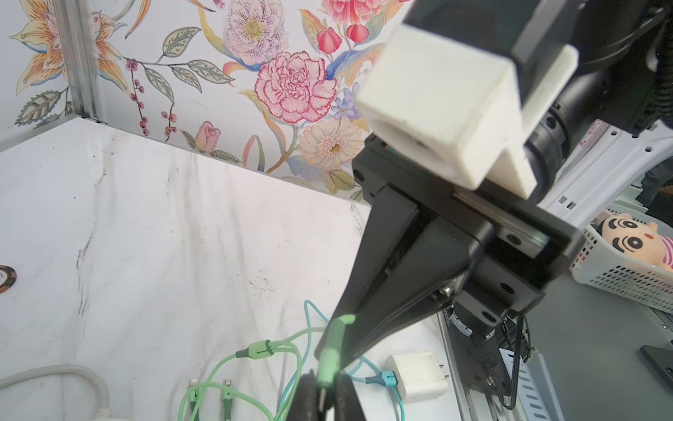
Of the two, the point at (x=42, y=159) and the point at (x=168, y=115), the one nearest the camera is the point at (x=42, y=159).
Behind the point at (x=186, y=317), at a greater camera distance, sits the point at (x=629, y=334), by 24 cm.
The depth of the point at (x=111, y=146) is 54 cm.
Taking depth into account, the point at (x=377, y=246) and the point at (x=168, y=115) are 68 cm apart.
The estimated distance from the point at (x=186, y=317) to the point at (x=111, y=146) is 38 cm.
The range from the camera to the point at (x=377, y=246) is 14 cm.
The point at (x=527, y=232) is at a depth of 13 cm.
